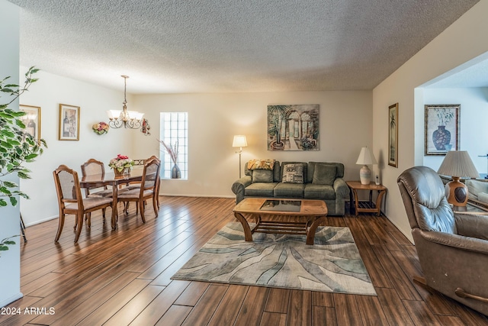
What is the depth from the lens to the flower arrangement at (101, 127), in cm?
577.0
